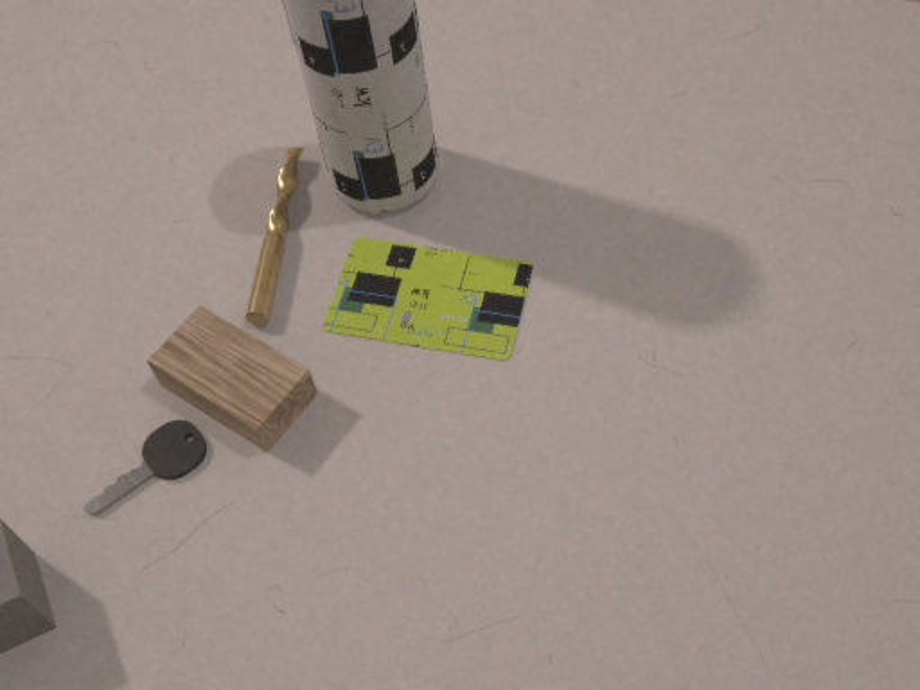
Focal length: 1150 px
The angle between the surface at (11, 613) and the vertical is 0°.
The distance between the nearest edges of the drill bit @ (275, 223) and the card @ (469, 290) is 0.9 inches.
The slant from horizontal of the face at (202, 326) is 0°.
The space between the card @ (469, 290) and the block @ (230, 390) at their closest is 1.1 inches.
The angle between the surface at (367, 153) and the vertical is 0°.
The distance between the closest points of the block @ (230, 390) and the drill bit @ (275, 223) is 0.4 inches.
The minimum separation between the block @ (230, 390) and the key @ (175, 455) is 0.3 inches.
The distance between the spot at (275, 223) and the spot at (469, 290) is 3.9 inches.
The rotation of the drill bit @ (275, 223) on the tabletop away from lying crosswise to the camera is 85°.
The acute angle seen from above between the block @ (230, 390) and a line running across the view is 35°.
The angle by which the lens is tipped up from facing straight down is 34°.
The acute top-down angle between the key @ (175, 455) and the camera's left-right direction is 39°.
